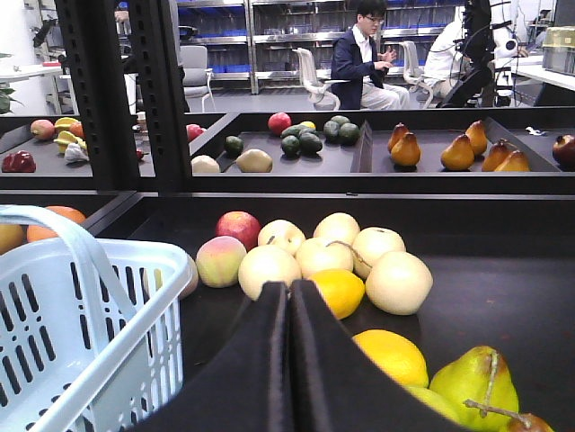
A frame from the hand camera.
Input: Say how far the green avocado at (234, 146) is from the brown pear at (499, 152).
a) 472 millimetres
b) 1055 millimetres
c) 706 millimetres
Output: c
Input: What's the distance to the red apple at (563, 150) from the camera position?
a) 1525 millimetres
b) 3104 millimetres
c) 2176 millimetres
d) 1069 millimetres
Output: d
